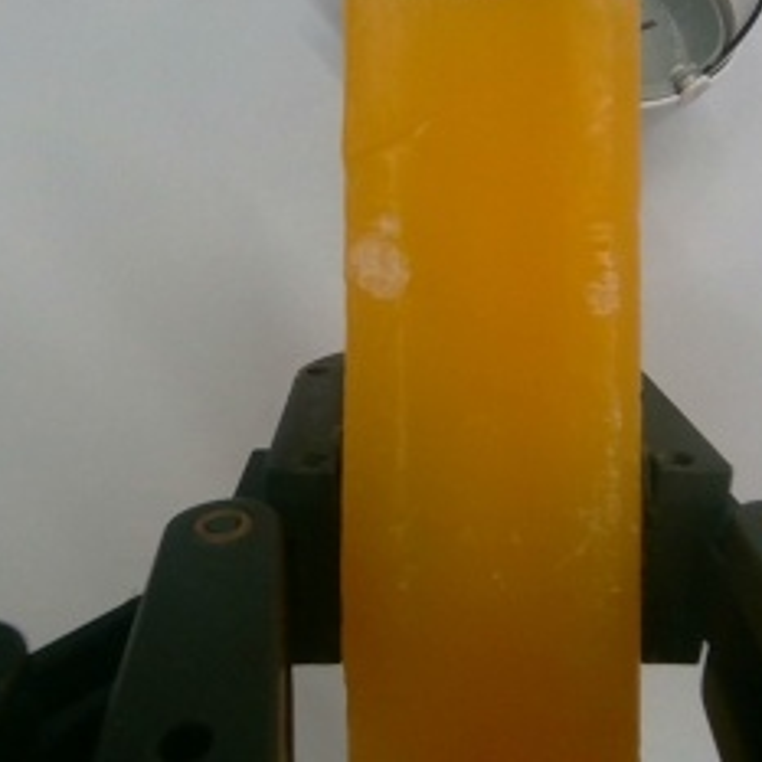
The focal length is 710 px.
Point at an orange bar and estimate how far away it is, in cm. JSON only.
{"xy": [488, 122], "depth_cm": 7.2}
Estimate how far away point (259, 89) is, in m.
0.238
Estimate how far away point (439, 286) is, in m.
0.072
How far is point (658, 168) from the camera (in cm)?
24.1
